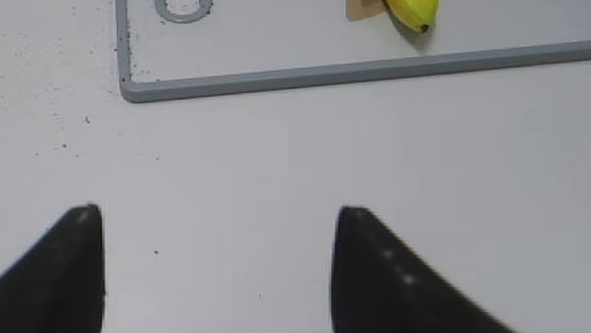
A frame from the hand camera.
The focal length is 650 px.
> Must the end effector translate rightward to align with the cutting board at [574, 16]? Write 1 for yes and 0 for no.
1
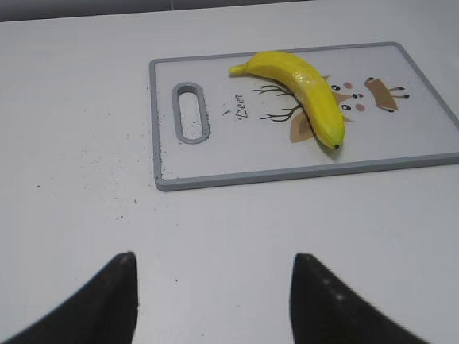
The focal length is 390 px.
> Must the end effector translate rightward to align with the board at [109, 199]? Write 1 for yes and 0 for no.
0
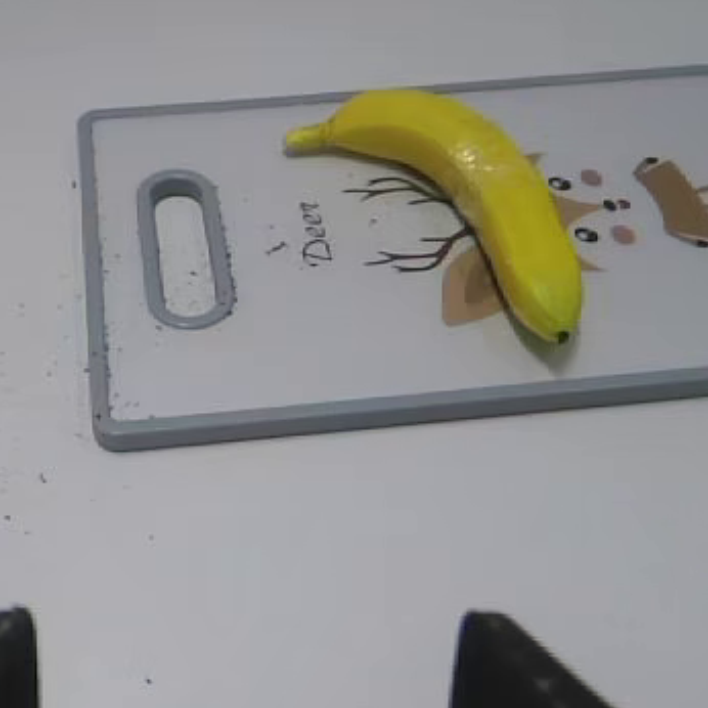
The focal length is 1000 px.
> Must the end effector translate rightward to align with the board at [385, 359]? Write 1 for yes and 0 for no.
1
